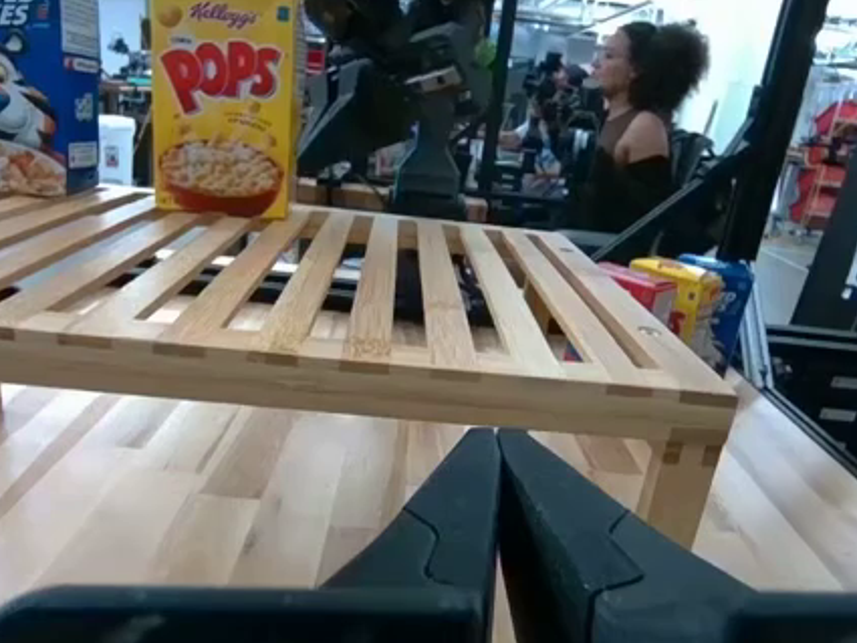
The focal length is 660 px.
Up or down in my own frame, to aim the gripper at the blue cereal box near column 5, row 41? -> Up.
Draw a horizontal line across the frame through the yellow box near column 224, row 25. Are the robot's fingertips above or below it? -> Below.
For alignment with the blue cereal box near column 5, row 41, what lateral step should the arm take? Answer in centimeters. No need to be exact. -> 23 cm to the left.
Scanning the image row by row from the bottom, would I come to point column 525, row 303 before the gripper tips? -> No.
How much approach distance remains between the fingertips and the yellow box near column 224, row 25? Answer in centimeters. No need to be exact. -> 26 cm.
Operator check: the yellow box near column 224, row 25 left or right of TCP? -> Left.
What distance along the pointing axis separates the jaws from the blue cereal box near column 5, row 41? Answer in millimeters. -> 260 mm.
